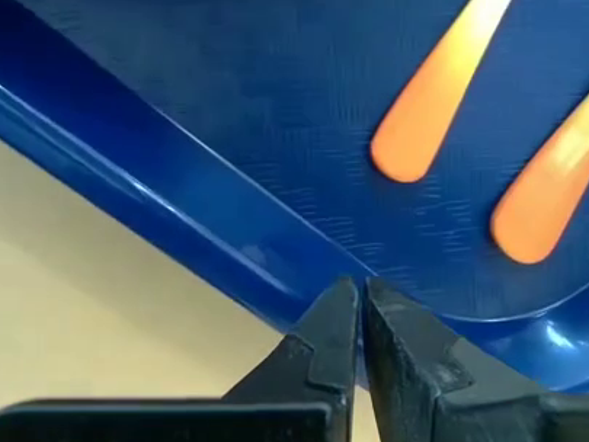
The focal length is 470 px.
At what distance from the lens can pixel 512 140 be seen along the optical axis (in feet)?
0.42

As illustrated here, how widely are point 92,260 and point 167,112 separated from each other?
46 millimetres

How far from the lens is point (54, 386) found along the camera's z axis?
14.1 centimetres

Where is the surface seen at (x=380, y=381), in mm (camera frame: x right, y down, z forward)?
(16, 30, 86)

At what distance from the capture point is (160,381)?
0.464 ft

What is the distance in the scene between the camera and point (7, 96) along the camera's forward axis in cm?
10.1

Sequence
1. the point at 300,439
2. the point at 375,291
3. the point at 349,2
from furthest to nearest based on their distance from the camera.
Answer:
the point at 349,2 > the point at 375,291 > the point at 300,439

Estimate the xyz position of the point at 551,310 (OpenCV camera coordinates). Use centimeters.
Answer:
(7.9, 2.7, 13.9)

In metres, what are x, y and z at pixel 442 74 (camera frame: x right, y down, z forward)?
(0.039, -0.038, 0.122)

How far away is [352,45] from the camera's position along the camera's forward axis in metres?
0.12

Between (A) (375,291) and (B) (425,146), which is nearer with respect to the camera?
(A) (375,291)

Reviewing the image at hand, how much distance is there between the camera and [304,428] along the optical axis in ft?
0.11

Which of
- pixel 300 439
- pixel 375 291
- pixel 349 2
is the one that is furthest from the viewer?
pixel 349 2

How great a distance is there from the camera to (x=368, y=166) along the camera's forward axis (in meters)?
0.13

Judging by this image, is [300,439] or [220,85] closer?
[300,439]

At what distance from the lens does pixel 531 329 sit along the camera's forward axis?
5.46 inches

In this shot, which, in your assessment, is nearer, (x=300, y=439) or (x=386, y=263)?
(x=300, y=439)

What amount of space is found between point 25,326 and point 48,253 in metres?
0.02

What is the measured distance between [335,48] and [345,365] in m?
0.08

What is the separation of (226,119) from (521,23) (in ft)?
0.27

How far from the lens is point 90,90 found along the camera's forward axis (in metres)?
0.11

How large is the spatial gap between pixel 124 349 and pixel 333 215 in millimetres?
72

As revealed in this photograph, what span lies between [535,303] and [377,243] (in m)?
0.05
